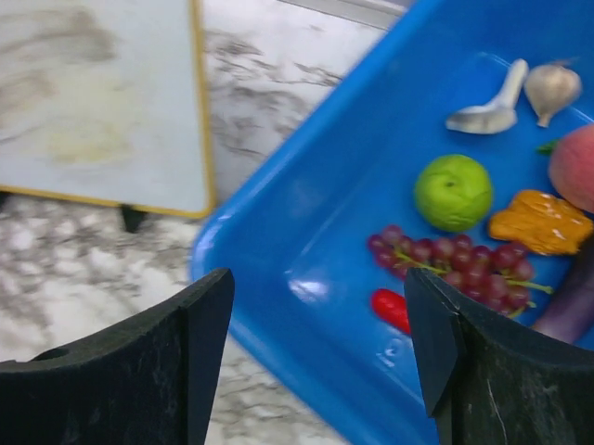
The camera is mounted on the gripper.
Q: camera to point x=138, y=141 distance pls
Roughly is fine. Don't use digits.
A: Thirty-five centimetres
Q: What's the z-distance of point x=364, y=380 from the camera? Roughly is fine. Don't use digits.
A: Thirty-one centimetres
Q: How far apart, point to point, are point x=364, y=380 and point x=138, y=370? Roughly is fine. Don't use digits.
A: Twenty-seven centimetres
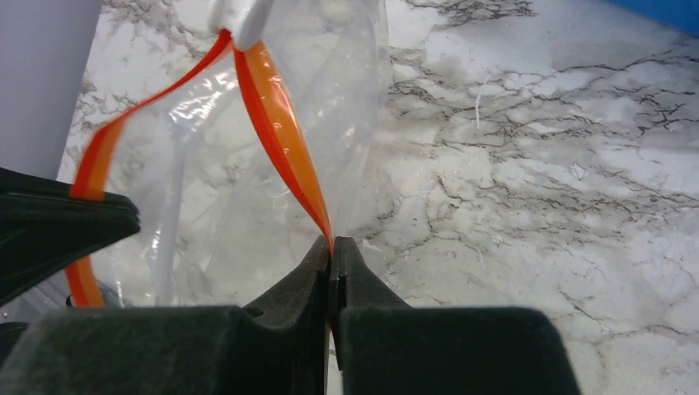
Q: camera to point x=543, y=309 distance pls
Roughly is fine. Don't use digits.
A: Twenty-four centimetres
Q: What's the z-distance of point x=441, y=227 from the camera? Roughly is fine. Don't use digits.
A: Twenty-seven centimetres
Q: How far apart, point to point, are point x=643, y=30 and point x=495, y=202? Roughly is fine. Don't use digits.
A: Fourteen centimetres
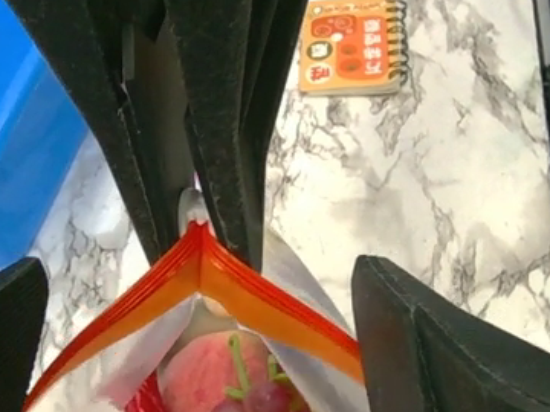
Q: camera to point x=324, y=337 distance pls
Roughly is fine. Don't use digits.
A: Fifteen centimetres
Q: What's the z-distance of point x=543, y=316 from the camera? Roughly is fine. Don't use digits.
A: Forty-two centimetres
Q: How far apart, point to point, are point x=67, y=87 and point x=373, y=246? Roughly is fine. Don't use digits.
A: Thirty-seven centimetres
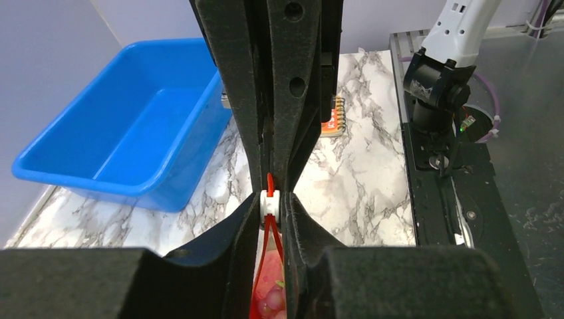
Q: camera to point x=523, y=93 distance pls
Roughly is fine. Don't use digits.
A: Fifty-two centimetres
Q: What's the z-distance of point x=363, y=83 from the camera? Roughly is fine. Don't use digits.
A: Sixty-three centimetres
Q: How far apart, point to point, are point x=501, y=42 and point x=115, y=106? Roughly is fine. Don't use digits.
A: Eighty-six centimetres
